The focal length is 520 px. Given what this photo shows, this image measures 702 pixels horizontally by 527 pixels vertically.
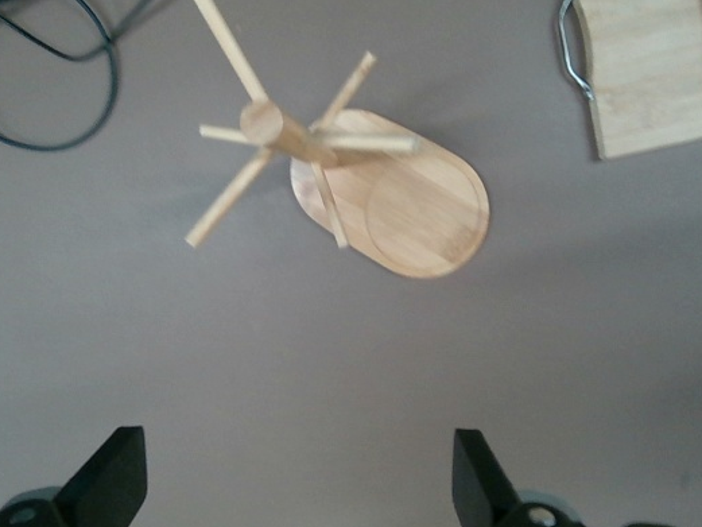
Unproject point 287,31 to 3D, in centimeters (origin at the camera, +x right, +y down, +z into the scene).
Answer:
(-6.8, -24.7, 55.2)

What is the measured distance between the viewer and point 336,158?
0.55 metres

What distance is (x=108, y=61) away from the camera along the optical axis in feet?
1.87

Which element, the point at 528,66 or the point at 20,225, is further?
the point at 20,225

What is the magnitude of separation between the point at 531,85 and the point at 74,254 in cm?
54.2

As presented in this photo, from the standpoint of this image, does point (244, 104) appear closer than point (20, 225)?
Yes

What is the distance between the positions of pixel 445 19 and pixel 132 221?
16.00 inches

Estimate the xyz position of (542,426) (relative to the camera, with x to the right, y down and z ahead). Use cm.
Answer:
(21.1, 18.0, 58.3)

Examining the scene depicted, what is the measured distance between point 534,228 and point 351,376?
0.842ft

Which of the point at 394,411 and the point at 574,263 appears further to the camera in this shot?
the point at 394,411

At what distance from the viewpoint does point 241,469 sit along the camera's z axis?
61.9 centimetres

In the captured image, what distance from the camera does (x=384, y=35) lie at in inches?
21.40

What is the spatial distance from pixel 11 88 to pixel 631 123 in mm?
674

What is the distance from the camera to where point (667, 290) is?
55.4cm

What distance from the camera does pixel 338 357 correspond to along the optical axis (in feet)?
1.94

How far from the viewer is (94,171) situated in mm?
587

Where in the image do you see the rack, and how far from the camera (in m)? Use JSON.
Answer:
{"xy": [356, 182], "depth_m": 0.555}

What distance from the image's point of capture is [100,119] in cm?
58.0
